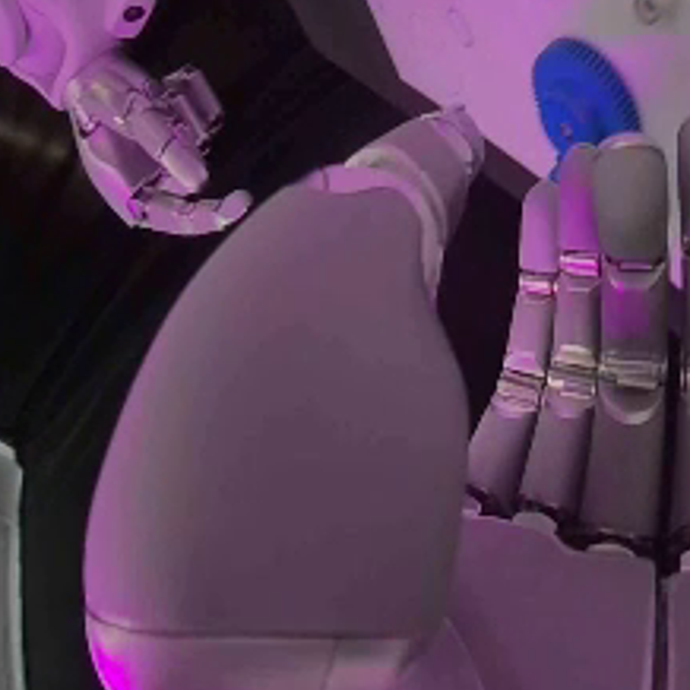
For this photo, is the point at (640, 26) or the point at (495, 83) closer to the camera?
The point at (640, 26).
Estimate depth: the point at (109, 273).
~115.5cm.
Who's farther from the camera here, the point at (45, 333) or the point at (64, 49)?
The point at (45, 333).
What is the distance between the camera and the point at (118, 26)?
~27.0cm.
